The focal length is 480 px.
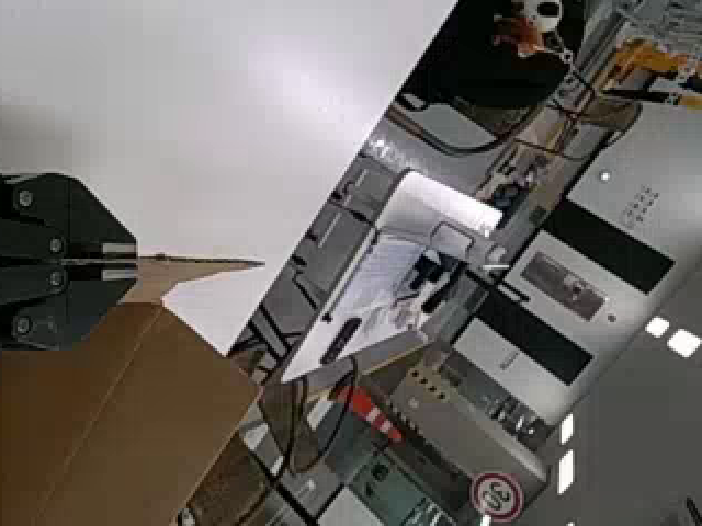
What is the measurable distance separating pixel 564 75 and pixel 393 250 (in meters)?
0.53

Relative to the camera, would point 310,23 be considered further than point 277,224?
No

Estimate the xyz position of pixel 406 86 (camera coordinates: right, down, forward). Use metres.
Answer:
(0.136, -0.436, 1.173)

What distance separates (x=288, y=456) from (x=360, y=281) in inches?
36.77

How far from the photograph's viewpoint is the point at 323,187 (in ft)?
1.71

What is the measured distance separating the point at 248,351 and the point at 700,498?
11.987 feet

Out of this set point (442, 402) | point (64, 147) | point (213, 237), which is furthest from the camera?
point (442, 402)

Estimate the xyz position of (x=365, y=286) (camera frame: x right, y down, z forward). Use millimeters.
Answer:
(33, 56, 1170)

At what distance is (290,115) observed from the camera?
1.363 ft

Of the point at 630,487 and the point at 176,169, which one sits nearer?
the point at 176,169

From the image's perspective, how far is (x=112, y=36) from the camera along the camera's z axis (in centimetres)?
26.2

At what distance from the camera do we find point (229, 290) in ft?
1.67

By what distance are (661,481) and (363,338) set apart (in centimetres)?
401.8

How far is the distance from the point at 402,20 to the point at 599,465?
20.863 ft

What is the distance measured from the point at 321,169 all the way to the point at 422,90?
2.471 feet

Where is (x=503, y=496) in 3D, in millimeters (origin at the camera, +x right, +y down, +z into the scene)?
(1381, 2130, 4378)

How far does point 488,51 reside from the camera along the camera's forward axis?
1.01 metres

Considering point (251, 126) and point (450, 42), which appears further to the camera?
point (450, 42)

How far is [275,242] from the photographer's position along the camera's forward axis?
51.8 centimetres

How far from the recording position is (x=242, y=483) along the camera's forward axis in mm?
1678

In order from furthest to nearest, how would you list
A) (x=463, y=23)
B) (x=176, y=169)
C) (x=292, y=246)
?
(x=463, y=23)
(x=292, y=246)
(x=176, y=169)

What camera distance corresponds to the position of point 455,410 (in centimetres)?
768.2

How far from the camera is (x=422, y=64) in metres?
1.12
